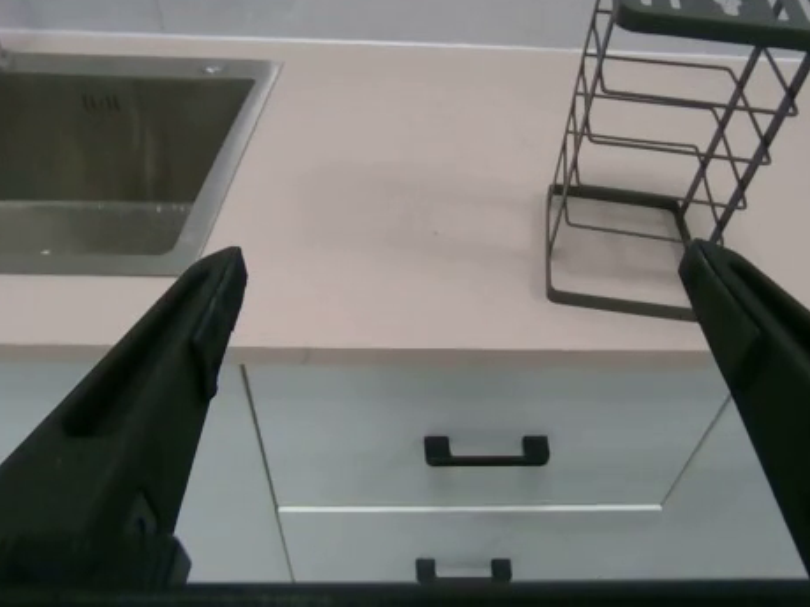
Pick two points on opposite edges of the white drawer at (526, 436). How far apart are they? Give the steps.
Physical size ≈ 35.6 cm
Endpoints: (263, 436), (703, 436)
Size in the image = 703 - 263 = 440 px
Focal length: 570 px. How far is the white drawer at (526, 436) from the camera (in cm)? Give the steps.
Distance = focal length * physical size / size in the image = 570 * 35.6 / 440 = 46.1 cm
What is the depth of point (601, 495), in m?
0.533
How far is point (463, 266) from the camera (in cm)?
42.9
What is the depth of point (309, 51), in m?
0.746
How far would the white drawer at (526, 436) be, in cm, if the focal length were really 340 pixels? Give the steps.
Distance = focal length * physical size / size in the image = 340 * 35.6 / 440 = 27.5 cm
